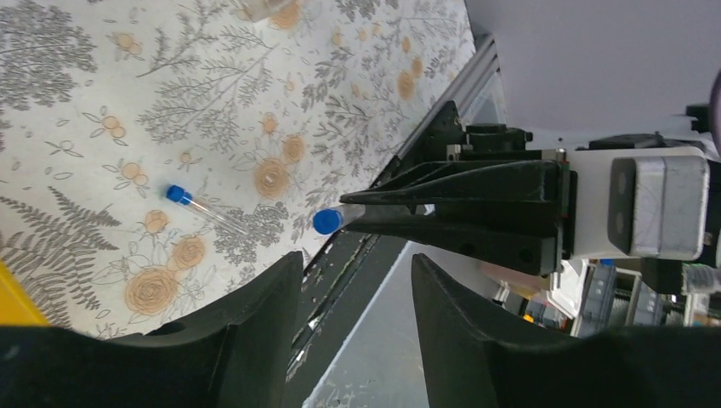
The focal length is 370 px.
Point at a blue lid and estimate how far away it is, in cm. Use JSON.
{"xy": [326, 218], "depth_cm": 18.9}
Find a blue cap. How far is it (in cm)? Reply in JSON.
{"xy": [176, 193], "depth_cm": 29.4}
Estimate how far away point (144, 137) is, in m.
0.28
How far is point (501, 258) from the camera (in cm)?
20.6
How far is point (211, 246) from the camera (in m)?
0.33
